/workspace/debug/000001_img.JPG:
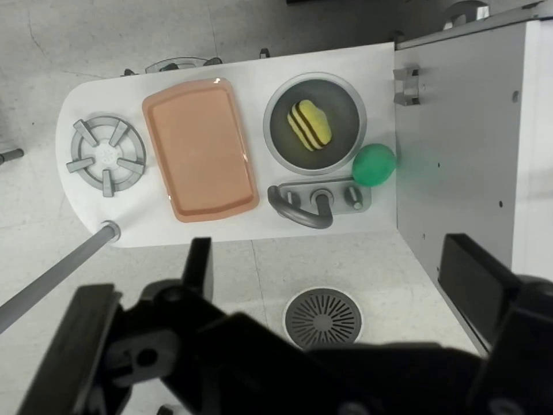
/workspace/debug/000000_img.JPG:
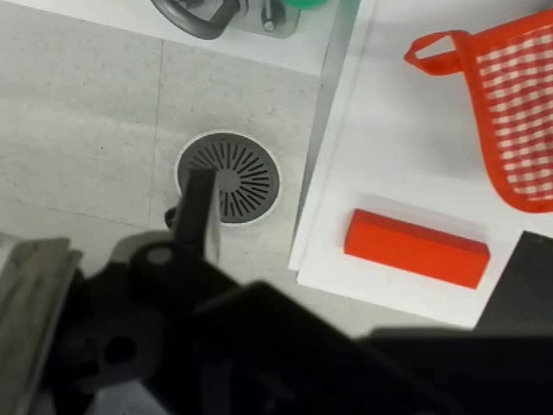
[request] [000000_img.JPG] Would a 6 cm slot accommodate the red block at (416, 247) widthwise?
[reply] Yes.
